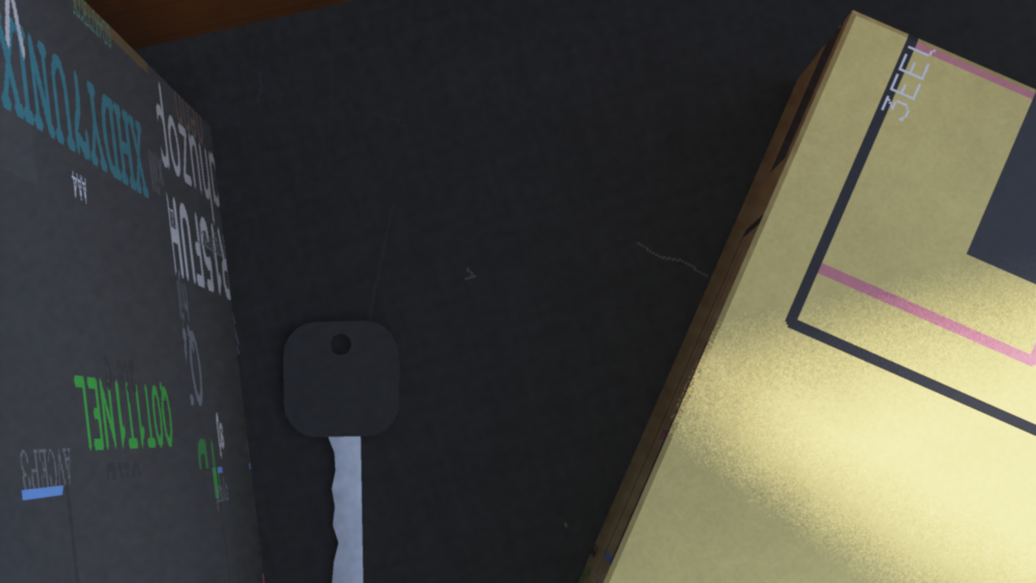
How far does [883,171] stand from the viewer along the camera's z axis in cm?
32.6

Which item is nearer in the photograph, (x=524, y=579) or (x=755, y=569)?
(x=755, y=569)

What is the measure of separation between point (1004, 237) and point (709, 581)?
73 mm

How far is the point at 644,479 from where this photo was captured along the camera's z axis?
0.33 metres

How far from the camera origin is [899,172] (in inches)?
12.83

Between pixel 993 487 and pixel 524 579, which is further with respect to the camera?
pixel 524 579

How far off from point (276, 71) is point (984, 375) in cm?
15.1

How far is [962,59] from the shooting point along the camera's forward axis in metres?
0.33

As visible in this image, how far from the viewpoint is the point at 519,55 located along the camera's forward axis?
0.39m

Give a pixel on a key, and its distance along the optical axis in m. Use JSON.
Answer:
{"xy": [343, 413], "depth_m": 0.386}

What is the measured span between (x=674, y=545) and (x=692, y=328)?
0.07 metres

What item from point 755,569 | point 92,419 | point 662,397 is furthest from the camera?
point 662,397

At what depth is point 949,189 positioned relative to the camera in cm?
32.6

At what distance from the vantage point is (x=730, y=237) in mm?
384

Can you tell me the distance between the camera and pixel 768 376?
1.062 ft

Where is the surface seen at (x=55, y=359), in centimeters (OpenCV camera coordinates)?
(-5.3, 0.8, 23.2)

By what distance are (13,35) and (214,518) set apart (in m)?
0.12

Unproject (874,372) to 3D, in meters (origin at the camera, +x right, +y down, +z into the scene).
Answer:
(0.057, 0.013, 0.324)
